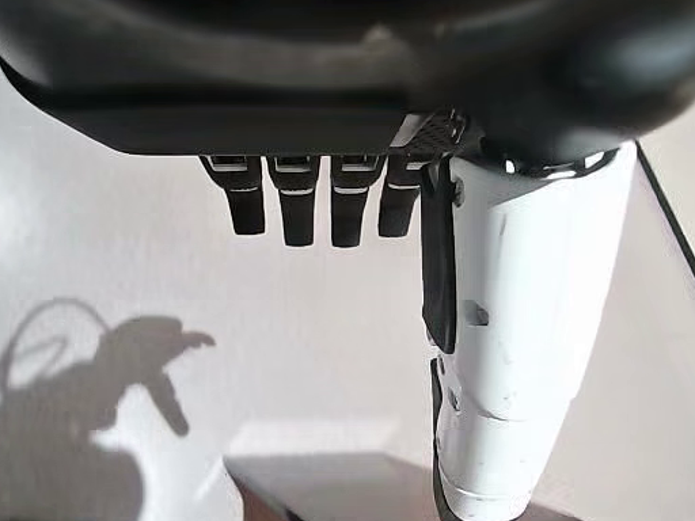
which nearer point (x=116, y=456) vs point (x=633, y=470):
point (x=116, y=456)
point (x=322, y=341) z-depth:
72.4 cm
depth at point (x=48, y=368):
52.3 cm
